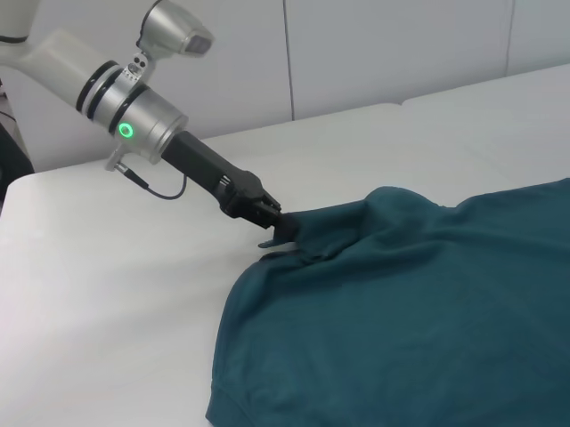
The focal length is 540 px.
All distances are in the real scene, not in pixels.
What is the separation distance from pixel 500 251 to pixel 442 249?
0.052 metres

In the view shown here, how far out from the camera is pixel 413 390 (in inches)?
15.17

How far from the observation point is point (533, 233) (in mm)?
527

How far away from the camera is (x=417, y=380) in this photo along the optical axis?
39.2cm

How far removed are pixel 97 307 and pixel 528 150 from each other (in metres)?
0.542

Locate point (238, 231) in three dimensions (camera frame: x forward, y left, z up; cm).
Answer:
(59.5, 5.8, -1.9)

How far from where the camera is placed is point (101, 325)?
1.604ft

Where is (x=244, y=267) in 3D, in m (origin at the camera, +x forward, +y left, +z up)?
(0.539, 0.046, -0.053)

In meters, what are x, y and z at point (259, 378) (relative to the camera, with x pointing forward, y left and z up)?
(0.409, 0.023, -0.124)

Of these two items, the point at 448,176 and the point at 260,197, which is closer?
the point at 260,197

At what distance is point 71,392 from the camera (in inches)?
16.83

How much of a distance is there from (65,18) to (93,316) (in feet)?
1.359

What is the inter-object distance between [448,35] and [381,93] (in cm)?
13.8

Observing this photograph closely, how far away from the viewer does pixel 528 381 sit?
383 millimetres

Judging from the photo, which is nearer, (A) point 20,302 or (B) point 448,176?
(A) point 20,302

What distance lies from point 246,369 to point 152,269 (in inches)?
7.16

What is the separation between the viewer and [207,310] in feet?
1.608

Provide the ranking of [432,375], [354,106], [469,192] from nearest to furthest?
[432,375] → [469,192] → [354,106]

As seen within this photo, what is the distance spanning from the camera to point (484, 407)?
36.7 cm

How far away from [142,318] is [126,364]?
0.169 feet

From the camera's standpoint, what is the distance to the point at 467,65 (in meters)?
0.917

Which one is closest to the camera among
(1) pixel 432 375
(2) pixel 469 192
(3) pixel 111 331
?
(1) pixel 432 375
